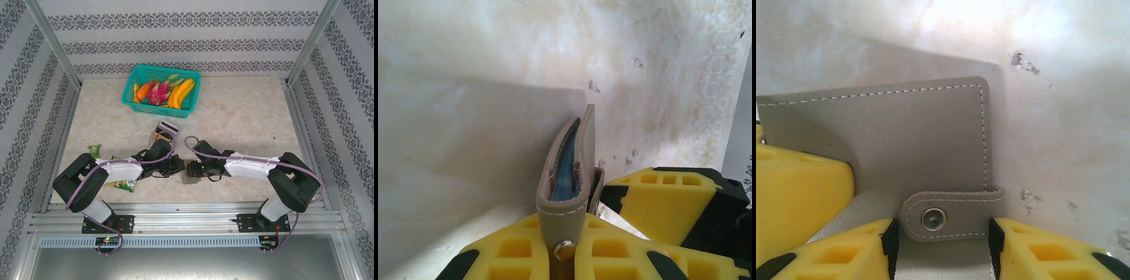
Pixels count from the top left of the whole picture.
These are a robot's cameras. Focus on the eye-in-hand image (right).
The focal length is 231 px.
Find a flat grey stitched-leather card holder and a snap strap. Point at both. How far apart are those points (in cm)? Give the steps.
Flat grey stitched-leather card holder: at (902, 134), depth: about 8.7 cm
Snap strap: at (955, 213), depth: about 9.0 cm
Gap in the image plane: about 3.7 cm
Depth gap = 9.0 - 8.7 = 0.3 cm
Total distance = sqrt(gap in the image plane^2 + depth gap^2) = sqrt(3.7^2 + 0.3^2) = 3.7 cm
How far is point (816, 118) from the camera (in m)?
0.085
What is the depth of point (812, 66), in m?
0.128
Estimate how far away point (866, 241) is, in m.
0.071
